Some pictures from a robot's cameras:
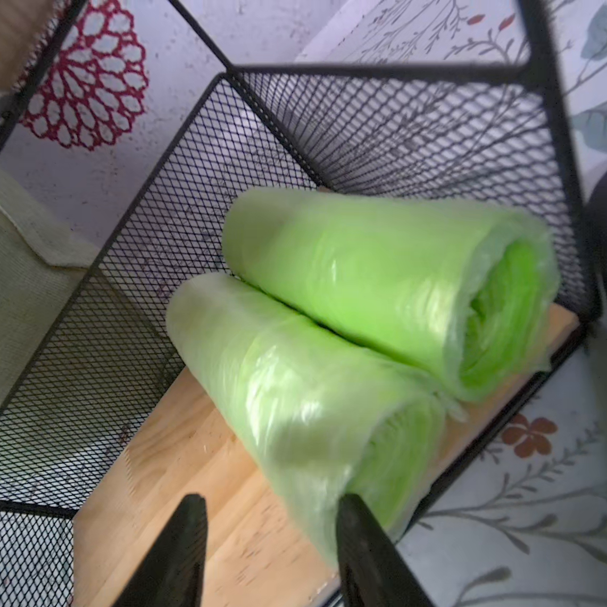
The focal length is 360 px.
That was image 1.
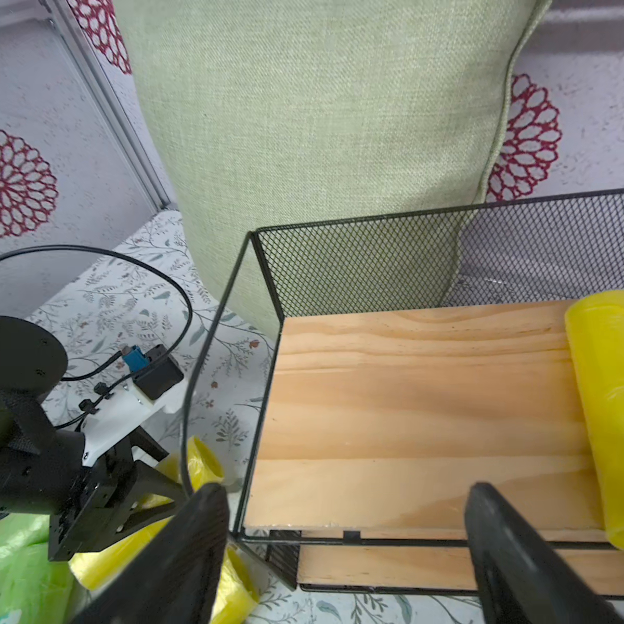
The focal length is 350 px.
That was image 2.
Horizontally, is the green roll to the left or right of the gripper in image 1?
Right.
